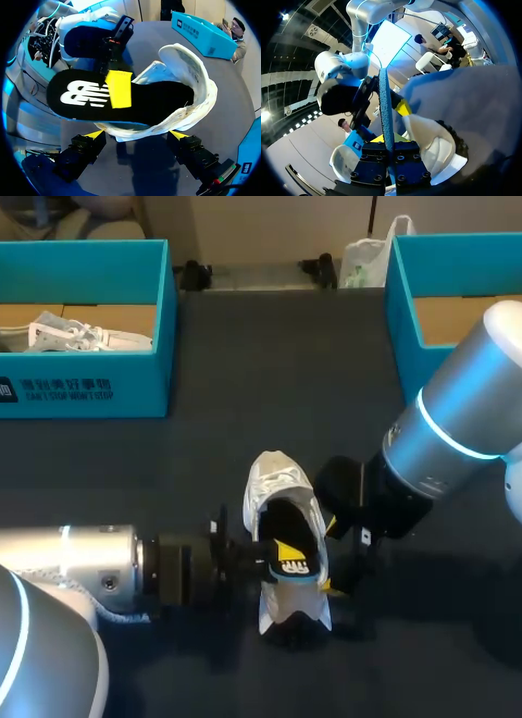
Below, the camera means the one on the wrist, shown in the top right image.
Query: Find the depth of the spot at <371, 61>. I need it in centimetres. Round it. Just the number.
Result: 214
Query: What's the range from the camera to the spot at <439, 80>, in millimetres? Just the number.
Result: 334
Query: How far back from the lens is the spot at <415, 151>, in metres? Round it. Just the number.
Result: 0.07
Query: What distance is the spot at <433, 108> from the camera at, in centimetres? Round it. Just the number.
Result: 26
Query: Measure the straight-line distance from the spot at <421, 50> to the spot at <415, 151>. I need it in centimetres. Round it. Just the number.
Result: 197
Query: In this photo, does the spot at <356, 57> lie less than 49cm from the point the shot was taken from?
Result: yes
